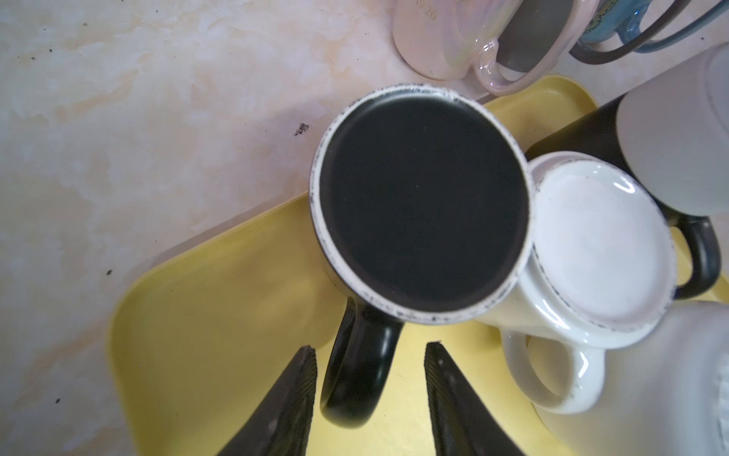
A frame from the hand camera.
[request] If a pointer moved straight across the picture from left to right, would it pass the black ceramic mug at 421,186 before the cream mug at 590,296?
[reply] yes
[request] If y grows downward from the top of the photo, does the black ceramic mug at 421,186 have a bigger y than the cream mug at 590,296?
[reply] no
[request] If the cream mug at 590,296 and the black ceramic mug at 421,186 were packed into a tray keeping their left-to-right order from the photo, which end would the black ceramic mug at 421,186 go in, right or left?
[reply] left
